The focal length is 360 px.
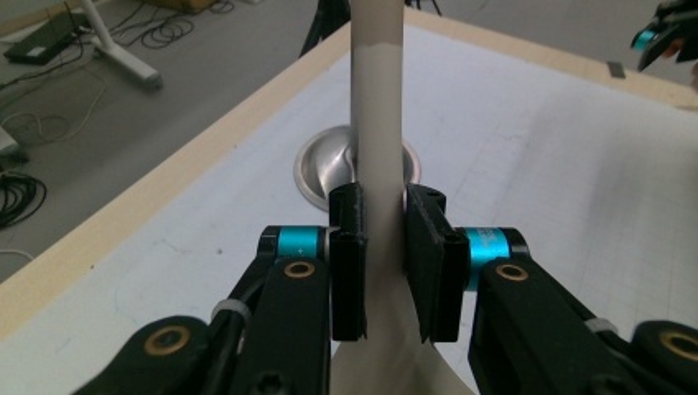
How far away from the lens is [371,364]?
0.101 metres

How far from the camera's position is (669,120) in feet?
1.581

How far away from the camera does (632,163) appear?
1.422ft

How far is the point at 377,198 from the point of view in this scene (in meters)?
0.096

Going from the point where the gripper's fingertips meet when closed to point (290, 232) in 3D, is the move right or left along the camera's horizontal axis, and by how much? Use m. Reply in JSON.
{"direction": "left", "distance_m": 0.023}

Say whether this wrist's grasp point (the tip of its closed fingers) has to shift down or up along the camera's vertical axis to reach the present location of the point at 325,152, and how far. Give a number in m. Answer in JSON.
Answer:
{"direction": "up", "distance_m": 0.062}

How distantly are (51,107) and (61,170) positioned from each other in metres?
0.404

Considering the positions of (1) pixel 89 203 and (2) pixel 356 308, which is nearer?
(2) pixel 356 308

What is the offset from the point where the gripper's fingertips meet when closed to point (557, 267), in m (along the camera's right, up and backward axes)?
(0.194, -0.061, -0.234)

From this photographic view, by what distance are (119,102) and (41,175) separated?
1.366ft

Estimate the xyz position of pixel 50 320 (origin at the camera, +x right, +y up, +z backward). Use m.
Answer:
(-0.266, -0.109, -0.315)

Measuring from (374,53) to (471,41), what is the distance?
0.618 metres

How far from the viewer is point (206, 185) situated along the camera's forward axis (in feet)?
1.343

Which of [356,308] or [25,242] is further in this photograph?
[25,242]

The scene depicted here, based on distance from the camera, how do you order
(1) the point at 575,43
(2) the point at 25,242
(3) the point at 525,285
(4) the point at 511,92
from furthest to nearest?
(1) the point at 575,43 → (2) the point at 25,242 → (4) the point at 511,92 → (3) the point at 525,285

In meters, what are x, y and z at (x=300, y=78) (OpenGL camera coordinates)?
(-0.077, 0.188, -0.561)

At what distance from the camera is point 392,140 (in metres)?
0.094

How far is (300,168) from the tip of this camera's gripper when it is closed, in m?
0.315

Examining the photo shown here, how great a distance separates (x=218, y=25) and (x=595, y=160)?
1948 millimetres

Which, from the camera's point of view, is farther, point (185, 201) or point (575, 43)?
point (575, 43)

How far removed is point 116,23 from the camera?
1.879 meters

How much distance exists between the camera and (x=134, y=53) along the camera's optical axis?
5.628ft

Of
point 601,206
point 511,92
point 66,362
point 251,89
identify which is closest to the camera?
point 66,362

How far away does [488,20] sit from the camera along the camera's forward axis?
1910 mm

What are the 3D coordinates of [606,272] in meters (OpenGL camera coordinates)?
(0.250, -0.073, -0.345)

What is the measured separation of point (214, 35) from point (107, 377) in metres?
2.066

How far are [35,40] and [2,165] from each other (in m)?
0.825
